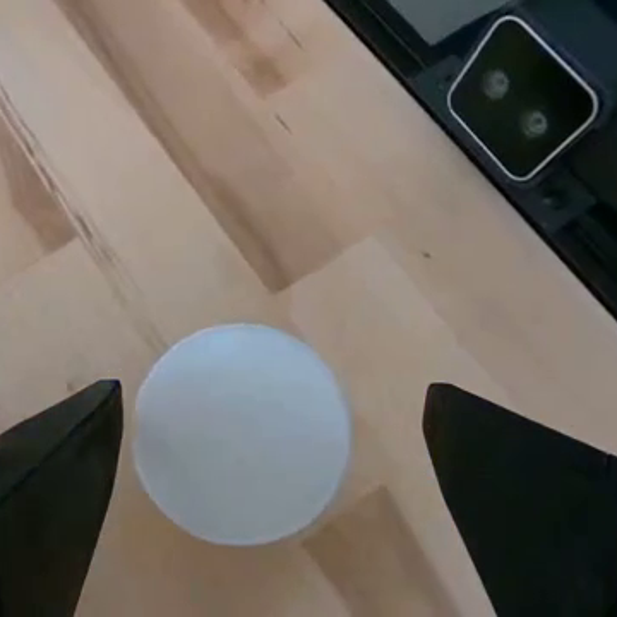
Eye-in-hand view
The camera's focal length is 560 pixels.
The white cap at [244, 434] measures 0.044 m across.
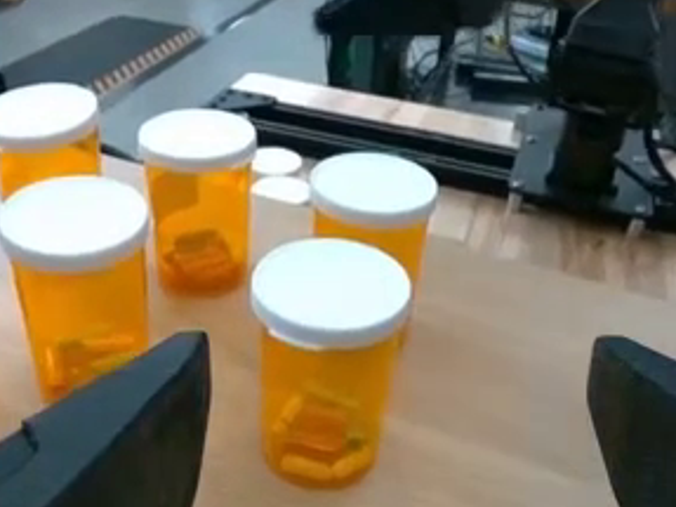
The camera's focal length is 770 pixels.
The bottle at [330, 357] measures 0.039 m across.
